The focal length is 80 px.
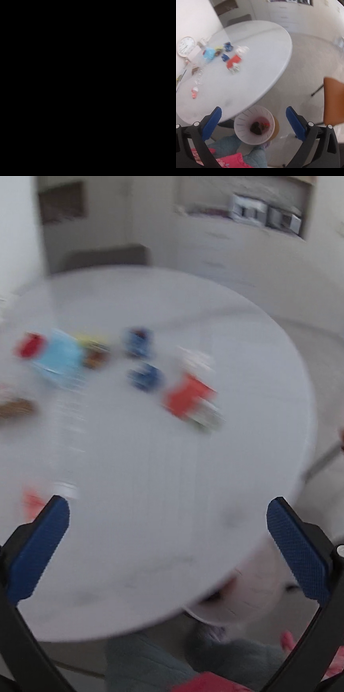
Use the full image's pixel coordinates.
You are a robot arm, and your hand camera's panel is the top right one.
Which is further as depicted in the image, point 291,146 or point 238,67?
point 291,146

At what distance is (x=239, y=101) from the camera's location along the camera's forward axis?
26.9 cm

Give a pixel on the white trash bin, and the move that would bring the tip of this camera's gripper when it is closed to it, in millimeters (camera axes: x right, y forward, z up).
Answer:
(241, 124), offset (-117, 357, -238)

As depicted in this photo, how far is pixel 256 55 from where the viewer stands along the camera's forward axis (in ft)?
1.22

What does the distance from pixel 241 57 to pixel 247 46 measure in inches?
4.17

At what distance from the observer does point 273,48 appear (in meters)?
0.38

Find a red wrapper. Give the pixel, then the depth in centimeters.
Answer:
(233, 60), 36.0 centimeters

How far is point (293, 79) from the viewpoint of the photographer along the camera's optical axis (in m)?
1.09

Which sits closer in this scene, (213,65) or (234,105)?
(234,105)

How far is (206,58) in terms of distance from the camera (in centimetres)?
42.8

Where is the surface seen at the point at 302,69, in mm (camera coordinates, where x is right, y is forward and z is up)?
(693, 1134, 231)

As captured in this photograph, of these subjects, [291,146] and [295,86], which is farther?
[295,86]

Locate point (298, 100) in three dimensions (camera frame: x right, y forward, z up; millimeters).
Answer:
(492, 927, -206)

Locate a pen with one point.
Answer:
(178,78)

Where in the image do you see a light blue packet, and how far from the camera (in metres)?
(209, 53), 0.433 metres

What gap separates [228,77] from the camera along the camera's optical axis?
1.104 feet

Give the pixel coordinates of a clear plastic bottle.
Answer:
(200, 76)

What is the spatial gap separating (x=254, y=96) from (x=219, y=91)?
159mm

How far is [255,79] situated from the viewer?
0.992ft

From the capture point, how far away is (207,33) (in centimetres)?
75.2

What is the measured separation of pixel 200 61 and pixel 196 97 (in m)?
0.35

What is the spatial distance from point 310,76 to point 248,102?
1152 millimetres

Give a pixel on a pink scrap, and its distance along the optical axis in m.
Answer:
[194, 95], 0.317 m
